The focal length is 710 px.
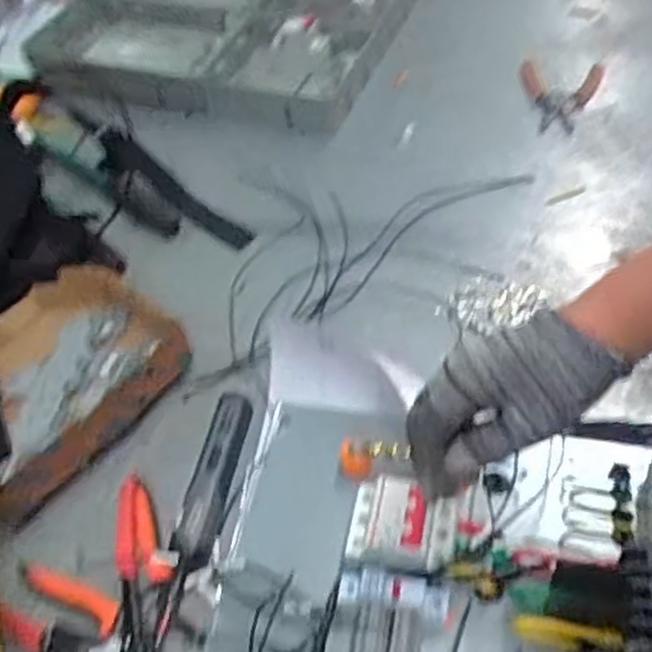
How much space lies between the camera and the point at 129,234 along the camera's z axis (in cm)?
82.7

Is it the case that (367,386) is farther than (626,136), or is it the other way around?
(626,136)

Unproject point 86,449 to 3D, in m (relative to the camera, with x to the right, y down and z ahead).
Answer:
(-0.214, 0.110, 0.642)

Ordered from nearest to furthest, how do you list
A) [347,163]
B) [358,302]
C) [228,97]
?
[358,302] → [228,97] → [347,163]

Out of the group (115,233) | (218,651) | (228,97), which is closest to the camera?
(218,651)

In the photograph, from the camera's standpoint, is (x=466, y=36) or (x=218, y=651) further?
(x=466, y=36)

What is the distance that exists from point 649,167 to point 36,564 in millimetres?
772

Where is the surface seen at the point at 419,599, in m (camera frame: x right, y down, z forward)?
(0.064, 0.187, 0.493)

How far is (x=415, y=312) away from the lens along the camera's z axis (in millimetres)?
726

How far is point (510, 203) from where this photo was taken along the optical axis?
2.734 feet

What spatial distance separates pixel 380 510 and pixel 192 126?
2.342ft

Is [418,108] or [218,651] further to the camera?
[418,108]

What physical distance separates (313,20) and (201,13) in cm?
28.4

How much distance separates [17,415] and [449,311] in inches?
17.24

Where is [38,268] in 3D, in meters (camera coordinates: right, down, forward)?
(-0.356, -0.072, 0.883)

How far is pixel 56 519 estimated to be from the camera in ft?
2.035

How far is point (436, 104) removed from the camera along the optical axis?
1103 mm

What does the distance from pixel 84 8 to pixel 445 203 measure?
80.8 centimetres

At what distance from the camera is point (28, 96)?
977mm

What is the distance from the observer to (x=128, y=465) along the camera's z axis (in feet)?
2.180

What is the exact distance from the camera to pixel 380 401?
66.4 centimetres

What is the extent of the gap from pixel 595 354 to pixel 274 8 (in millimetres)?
1081

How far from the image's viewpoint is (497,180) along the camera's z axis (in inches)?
33.76
